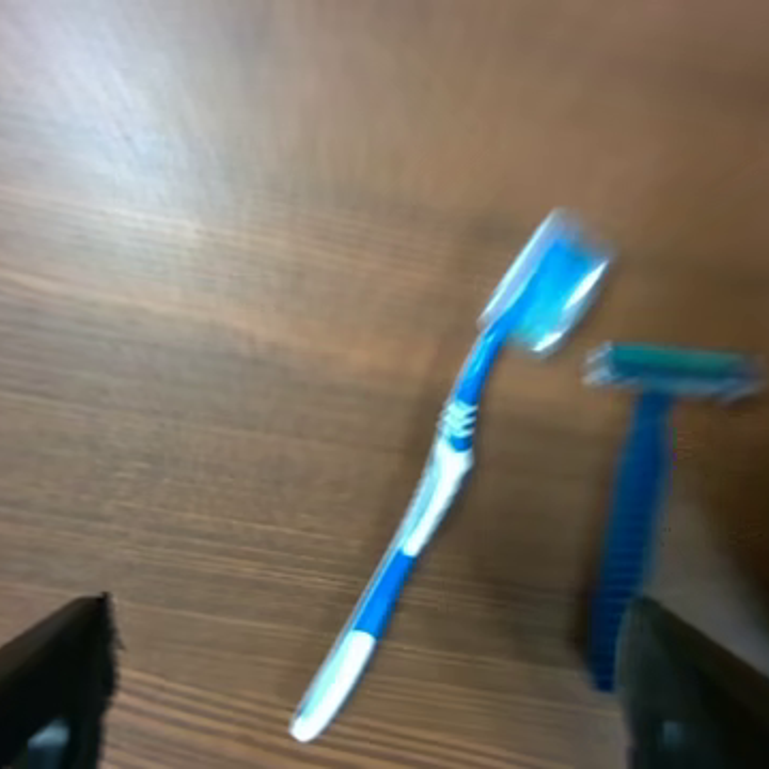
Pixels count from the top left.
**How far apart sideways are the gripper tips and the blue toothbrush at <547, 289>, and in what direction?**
Right 5.1 cm.

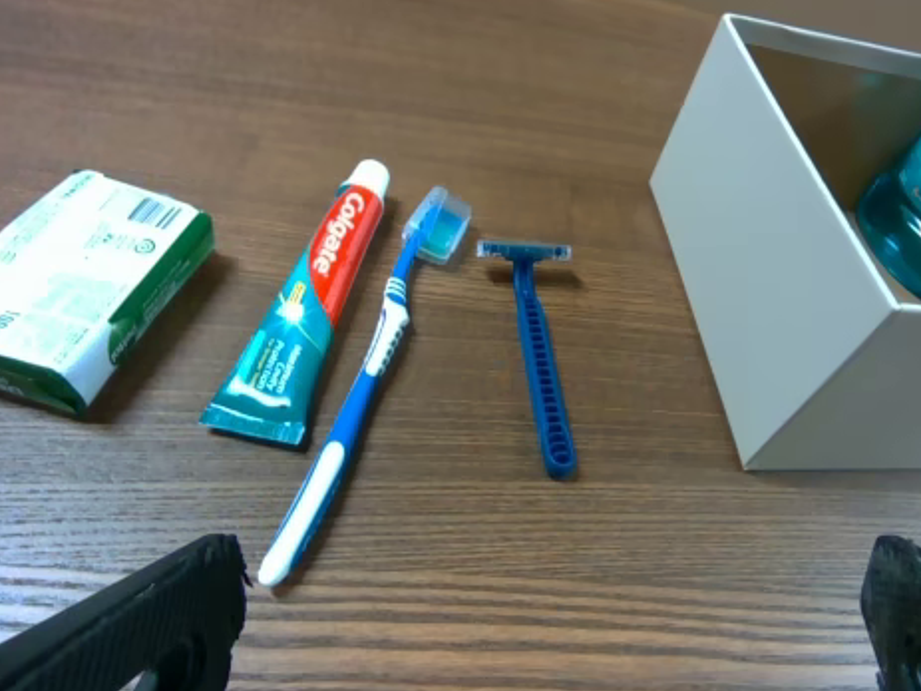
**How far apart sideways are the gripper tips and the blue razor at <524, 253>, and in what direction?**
Left 1.6 cm.

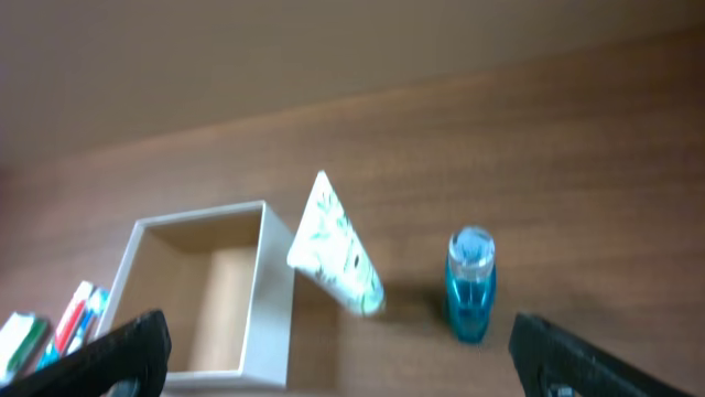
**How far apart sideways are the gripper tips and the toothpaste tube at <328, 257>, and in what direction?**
Left 1.7 cm.

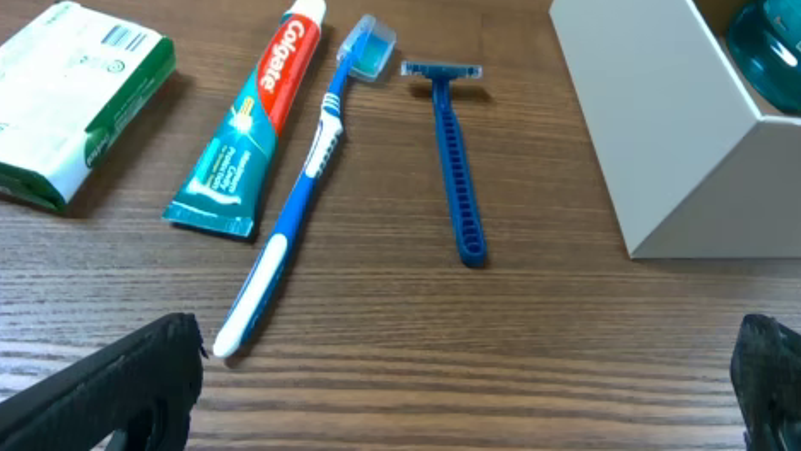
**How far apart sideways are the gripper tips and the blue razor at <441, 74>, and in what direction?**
Left 1.6 cm.

